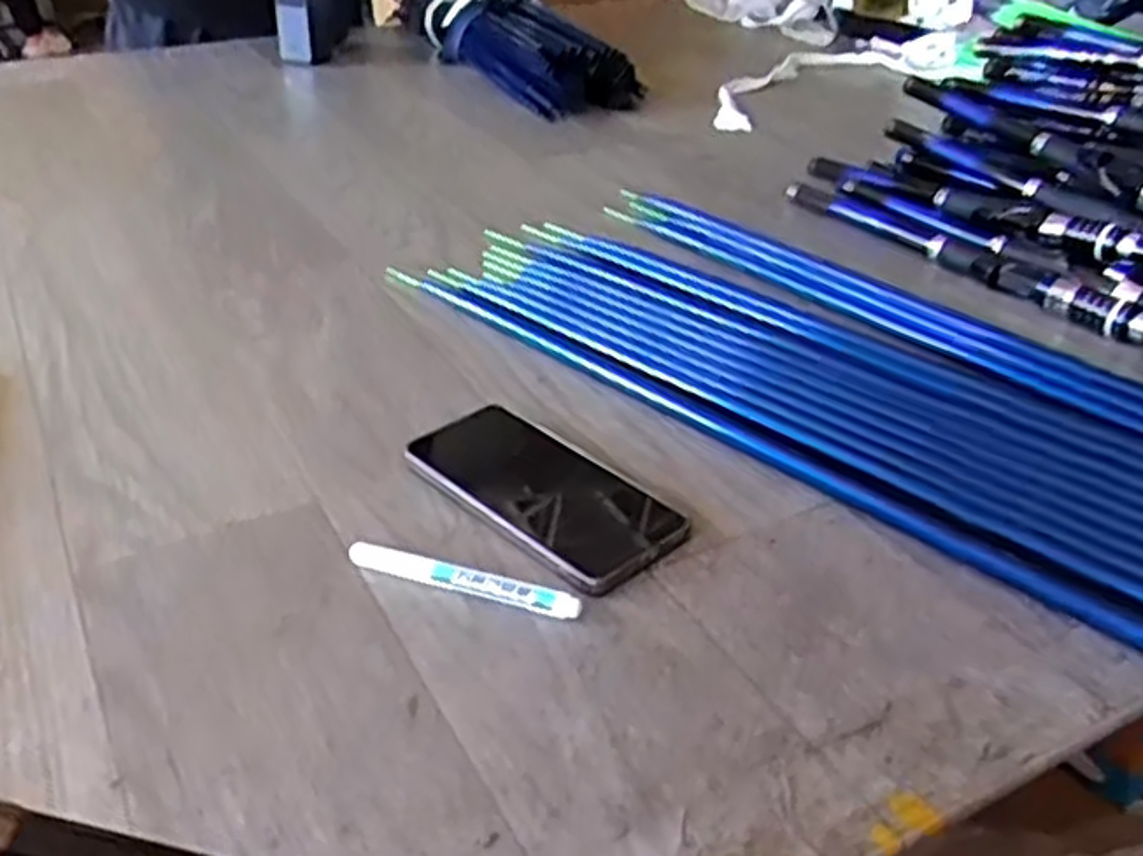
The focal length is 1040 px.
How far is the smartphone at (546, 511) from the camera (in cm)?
57.0
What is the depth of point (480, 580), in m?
0.498
